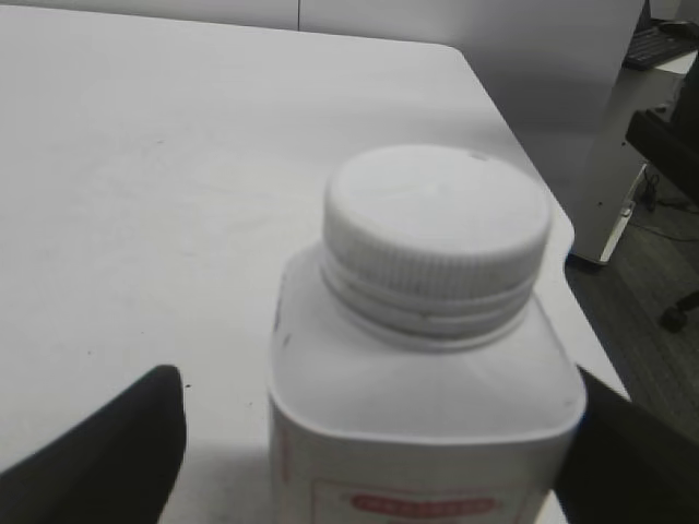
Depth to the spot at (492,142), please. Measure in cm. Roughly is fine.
41 centimeters.
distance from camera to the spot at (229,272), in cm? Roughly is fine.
24 centimeters.
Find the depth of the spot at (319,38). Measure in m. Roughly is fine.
0.57 meters.
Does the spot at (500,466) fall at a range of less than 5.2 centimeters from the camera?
No.
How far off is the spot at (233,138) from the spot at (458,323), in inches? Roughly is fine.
12 inches.
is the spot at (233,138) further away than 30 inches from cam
No.
